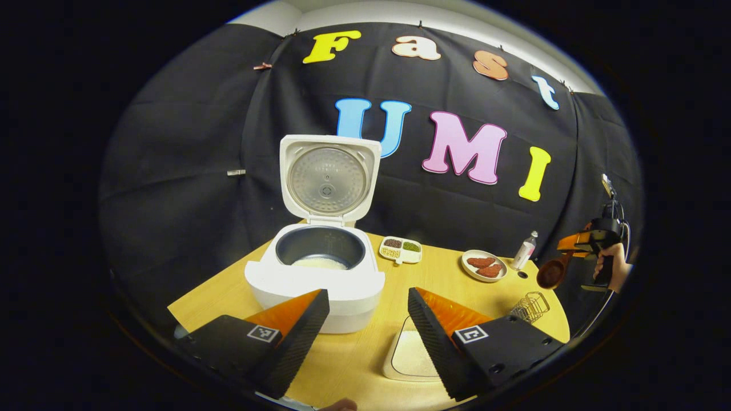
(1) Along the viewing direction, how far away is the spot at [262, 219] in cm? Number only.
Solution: 90.1
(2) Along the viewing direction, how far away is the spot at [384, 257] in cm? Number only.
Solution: 62.0
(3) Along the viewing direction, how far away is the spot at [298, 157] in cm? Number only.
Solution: 39.0
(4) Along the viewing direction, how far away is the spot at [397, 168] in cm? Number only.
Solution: 73.2
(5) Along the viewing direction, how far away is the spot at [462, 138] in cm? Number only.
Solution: 62.7
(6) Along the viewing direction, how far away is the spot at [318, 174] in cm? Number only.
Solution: 42.2
